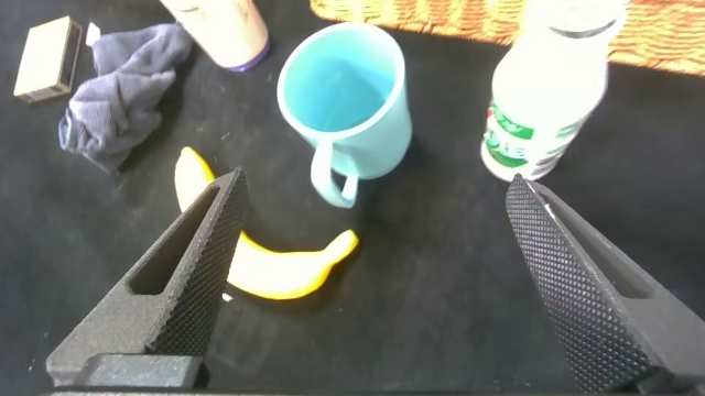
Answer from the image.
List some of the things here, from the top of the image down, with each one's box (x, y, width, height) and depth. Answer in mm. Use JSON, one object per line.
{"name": "white plastic bottle", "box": [480, 0, 146, 182], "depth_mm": 157}
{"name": "white plastic bottle", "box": [161, 0, 108, 72], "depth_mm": 320}
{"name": "small cardboard box", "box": [14, 16, 69, 86], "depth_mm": 420}
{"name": "light blue mug", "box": [278, 23, 134, 185], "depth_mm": 267}
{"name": "gray cloth", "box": [58, 24, 134, 148], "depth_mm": 314}
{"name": "yellow banana", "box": [175, 147, 183, 152], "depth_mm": 261}

